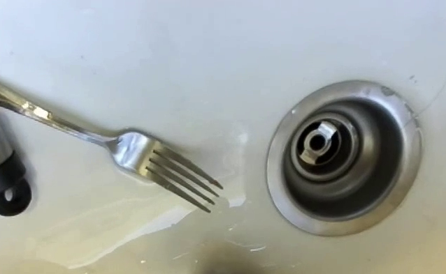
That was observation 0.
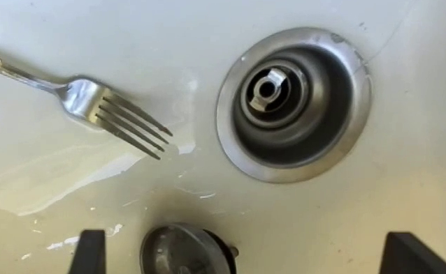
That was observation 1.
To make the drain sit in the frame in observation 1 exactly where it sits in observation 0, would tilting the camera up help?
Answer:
yes
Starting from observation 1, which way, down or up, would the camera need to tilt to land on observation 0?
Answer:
up
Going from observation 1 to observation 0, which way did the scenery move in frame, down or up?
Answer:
down
